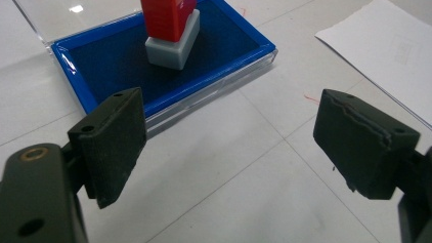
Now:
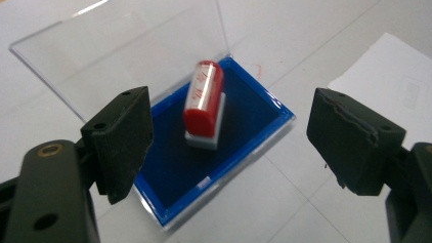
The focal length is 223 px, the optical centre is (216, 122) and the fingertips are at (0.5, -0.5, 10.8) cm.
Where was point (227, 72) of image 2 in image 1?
[206, 2]
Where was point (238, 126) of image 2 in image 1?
[210, 51]
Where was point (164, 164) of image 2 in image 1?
[117, 78]
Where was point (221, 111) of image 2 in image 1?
[192, 26]
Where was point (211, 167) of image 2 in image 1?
[173, 86]
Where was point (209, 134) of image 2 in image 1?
[173, 39]
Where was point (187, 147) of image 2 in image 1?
[148, 64]
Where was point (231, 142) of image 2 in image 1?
[201, 65]
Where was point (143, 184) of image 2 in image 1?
[86, 93]
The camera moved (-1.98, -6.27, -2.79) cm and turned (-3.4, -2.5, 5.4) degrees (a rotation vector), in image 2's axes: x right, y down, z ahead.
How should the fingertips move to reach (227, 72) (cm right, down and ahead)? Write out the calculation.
Same point in image 1: (206, 2)
Lens distortion: small
With the camera's turn undone = (206, 2) rotated by (3.4, 2.5, -5.4) degrees = (203, -14)
Shift in y = -14 - 72 = -86 px
Pixels from centre = -14 - 122 = -136 px
Depth = (focal length * move down - pixels from centre * move ahead) / shift = (223 * (-6.27) - (-136) * (-2.79)) / (-86) = (-1398.21 - 379.44) / (-86) = -1777.65 / (-86) = 20.7 cm
Right of the camera = (x - centre x) * depth / focal length = (227 - 216) * 20.7 / 223 = 1.0 cm
Down from the camera = (y - centre y) * depth / focal length = (72 - 122) * 20.7 / 223 = -4.6 cm
Offset = (right, down, depth) - fingertips = (1.0, -4.6, 20.7) - (0.5, -0.5, 10.8) = (0.5, -4.1, 9.9) cm
Is that point where the fingertips would close? no
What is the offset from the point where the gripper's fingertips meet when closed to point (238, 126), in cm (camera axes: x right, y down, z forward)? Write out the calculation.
Same point in image 1: (210, 51)
Lens distortion: small
With the camera's turn undone = (210, 51) rotated by (3.4, 2.5, -5.4) degrees = (212, 37)
Shift in y = 37 - 126 = -89 px
Pixels from centre = 37 - 122 = -85 px
Depth = (focal length * move down - pixels from centre * move ahead) / shift = (223 * (-6.27) - (-85) * (-2.79)) / (-89) = (-1398.21 - 237.15) / (-89) = -1635.36 / (-89) = 18.4 cm
Right of the camera = (x - centre x) * depth / focal length = (238 - 216) * 18.4 / 223 = 1.8 cm
Down from the camera = (y - centre y) * depth / focal length = (126 - 122) * 18.4 / 223 = 0.3 cm
Offset = (right, down, depth) - fingertips = (1.8, 0.3, 18.4) - (0.5, -0.5, 10.8) = (1.3, 0.8, 7.6) cm
Is that point where the fingertips would close? no
